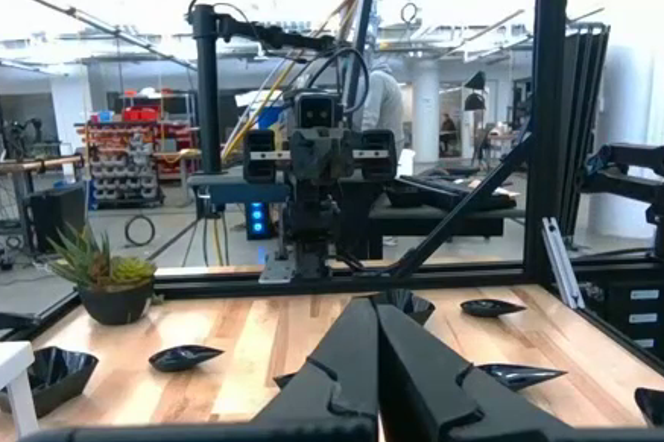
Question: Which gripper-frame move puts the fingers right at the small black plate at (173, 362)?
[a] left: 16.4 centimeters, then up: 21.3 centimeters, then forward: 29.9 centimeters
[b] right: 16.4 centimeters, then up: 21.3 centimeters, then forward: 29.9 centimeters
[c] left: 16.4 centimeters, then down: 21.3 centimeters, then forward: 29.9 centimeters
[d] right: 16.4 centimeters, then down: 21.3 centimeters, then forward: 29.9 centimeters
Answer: c

